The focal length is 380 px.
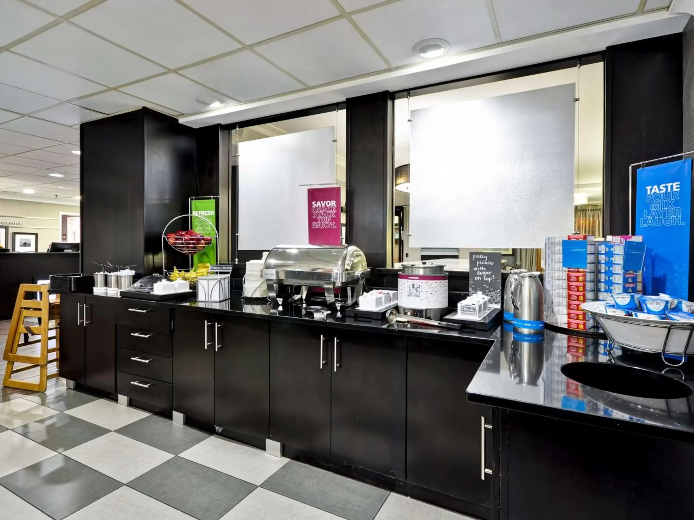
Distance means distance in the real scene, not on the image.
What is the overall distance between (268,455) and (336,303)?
1054 millimetres

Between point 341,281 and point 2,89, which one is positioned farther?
point 2,89

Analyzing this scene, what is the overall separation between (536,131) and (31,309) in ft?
15.5

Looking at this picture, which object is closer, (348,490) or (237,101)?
(348,490)

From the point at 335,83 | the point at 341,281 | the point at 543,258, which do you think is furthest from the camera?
the point at 335,83

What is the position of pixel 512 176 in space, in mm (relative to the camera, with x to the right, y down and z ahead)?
(1106, -559, 2525)

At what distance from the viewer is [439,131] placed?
275 centimetres

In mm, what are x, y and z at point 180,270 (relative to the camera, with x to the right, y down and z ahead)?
(-1659, 103, 3742)

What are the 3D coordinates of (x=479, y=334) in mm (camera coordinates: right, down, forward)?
(621, 351, 1773)

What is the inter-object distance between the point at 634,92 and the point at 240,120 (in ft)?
9.93

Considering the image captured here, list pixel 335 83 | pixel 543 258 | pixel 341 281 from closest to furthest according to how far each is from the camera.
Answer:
pixel 543 258
pixel 341 281
pixel 335 83

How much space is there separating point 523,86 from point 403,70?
846 mm

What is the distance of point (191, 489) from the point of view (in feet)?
6.69

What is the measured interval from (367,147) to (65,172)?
601 cm

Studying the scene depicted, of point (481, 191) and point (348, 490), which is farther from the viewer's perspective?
point (481, 191)

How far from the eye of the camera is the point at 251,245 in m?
3.54

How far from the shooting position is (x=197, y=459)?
233 cm

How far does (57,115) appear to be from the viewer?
11.9 ft

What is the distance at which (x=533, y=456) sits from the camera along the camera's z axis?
0.97 m

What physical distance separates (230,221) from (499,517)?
3.25 metres

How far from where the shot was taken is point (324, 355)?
7.12 ft

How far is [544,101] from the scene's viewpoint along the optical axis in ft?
8.01

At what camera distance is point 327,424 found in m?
2.17
